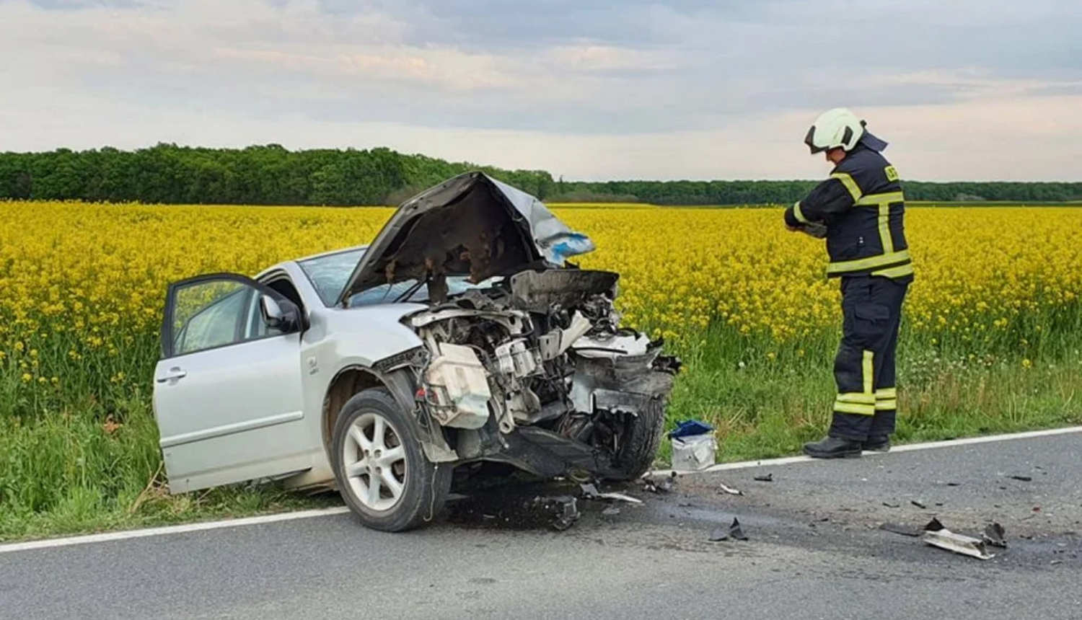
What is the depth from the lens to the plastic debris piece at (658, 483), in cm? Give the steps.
Edge pixels: (641, 478), (678, 475)
Real size parallel to the image plane ≈ 20.8 cm
Size in the image = √((678 - 641)² + (478 - 475)²) = 37 px
Focal length ≈ 1130 px
Depth = focal length × real size / size in the image = 1130 × 20.8 / 37 = 635.2 cm
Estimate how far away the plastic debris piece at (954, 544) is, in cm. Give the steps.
Edge pixels: (923, 534), (995, 555)
Real size parallel to the image plane ≈ 34.0 cm
Size in the image = √((995 - 923)² + (555 - 534)²) = 75 px
Depth = focal length × real size / size in the image = 1130 × 34.0 / 75 = 512.3 cm
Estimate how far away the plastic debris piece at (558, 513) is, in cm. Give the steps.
Edge pixels: (531, 504), (578, 504)
Real size parallel to the image plane ≈ 24.1 cm
Size in the image = 578 - 531 = 47 px
Depth = focal length × real size / size in the image = 1130 × 24.1 / 47 = 579.4 cm
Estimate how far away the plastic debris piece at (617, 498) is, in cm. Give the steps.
Edge pixels: (597, 494), (643, 502)
Real size parallel to the image plane ≈ 25.4 cm
Size in the image = √((643 - 597)² + (502 - 494)²) = 47 px
Depth = focal length × real size / size in the image = 1130 × 25.4 / 47 = 610.7 cm
